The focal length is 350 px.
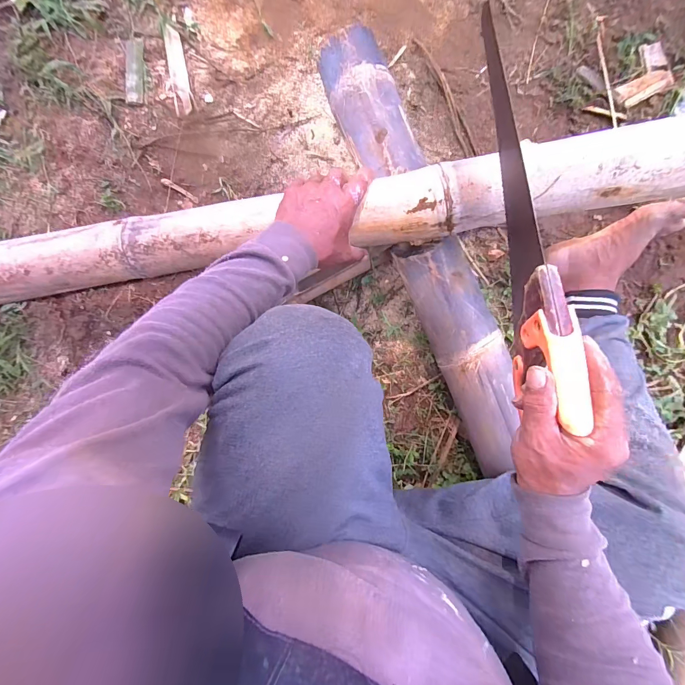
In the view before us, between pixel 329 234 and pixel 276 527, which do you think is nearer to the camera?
pixel 276 527

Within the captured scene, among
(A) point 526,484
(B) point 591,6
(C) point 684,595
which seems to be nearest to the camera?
(A) point 526,484

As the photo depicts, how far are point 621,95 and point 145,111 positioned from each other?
90.8 centimetres

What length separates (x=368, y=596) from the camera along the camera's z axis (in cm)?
24.4

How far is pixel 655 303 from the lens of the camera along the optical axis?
57.6 cm

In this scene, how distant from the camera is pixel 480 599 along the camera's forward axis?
1.217ft

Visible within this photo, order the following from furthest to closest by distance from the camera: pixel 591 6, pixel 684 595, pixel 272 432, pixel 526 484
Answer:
pixel 591 6
pixel 684 595
pixel 526 484
pixel 272 432

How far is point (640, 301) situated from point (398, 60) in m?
0.625

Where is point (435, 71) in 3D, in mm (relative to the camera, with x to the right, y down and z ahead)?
(174, -510, 657)

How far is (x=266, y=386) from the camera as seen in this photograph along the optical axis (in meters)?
0.272

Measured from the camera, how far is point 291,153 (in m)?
0.691

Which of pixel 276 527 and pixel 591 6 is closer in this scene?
pixel 276 527

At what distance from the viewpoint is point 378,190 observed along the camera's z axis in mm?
426

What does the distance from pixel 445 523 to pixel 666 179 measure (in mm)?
468

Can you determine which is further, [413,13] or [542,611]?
[413,13]

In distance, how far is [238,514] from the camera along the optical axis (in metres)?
0.299

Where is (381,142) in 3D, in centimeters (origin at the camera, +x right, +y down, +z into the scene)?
(5.5, -28.2, 49.2)

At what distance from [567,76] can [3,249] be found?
0.993 m

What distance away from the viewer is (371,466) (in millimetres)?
352

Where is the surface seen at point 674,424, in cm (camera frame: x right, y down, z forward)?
(53.1, 13.1, 55.8)

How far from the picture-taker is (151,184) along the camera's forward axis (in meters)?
0.715

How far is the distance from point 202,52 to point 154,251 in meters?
0.534

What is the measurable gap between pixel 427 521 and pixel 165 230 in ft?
1.701
